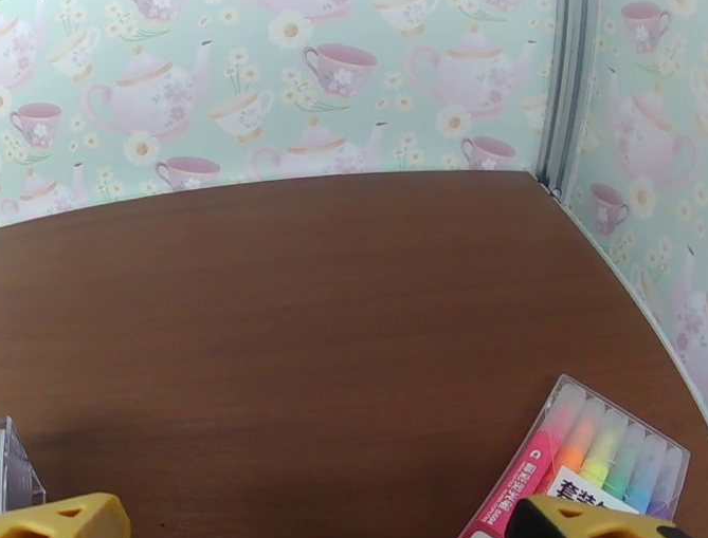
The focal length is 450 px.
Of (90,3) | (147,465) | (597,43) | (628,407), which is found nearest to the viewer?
(147,465)

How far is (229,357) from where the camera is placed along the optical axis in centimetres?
24.1

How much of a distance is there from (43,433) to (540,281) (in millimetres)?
332

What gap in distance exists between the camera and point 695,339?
28.2cm

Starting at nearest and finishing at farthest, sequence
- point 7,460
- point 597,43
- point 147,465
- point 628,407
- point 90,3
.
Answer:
1. point 7,460
2. point 147,465
3. point 628,407
4. point 90,3
5. point 597,43

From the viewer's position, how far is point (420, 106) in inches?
16.88

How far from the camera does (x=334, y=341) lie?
25.1cm

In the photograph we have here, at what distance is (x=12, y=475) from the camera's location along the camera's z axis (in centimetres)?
11.2

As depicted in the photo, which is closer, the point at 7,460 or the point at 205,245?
the point at 7,460

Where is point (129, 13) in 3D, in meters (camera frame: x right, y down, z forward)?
(-0.205, -0.244, 0.322)

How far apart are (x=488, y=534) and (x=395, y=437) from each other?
7.0 centimetres

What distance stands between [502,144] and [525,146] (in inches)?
1.19

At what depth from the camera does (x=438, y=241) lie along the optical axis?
328 mm

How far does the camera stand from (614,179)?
0.380 metres

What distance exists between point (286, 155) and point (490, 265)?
241mm

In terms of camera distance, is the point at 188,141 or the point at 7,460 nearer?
the point at 7,460

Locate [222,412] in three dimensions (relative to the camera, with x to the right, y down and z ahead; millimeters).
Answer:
(-67, 73, 213)

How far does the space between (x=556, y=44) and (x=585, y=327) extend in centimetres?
31.2

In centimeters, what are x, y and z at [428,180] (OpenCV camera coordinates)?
(6.9, -8.3, 41.0)

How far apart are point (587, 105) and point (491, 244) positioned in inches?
8.94

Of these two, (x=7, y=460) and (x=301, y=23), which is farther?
(x=301, y=23)

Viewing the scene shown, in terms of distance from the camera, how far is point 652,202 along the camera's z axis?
33.0cm

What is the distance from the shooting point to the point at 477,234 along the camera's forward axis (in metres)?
0.338
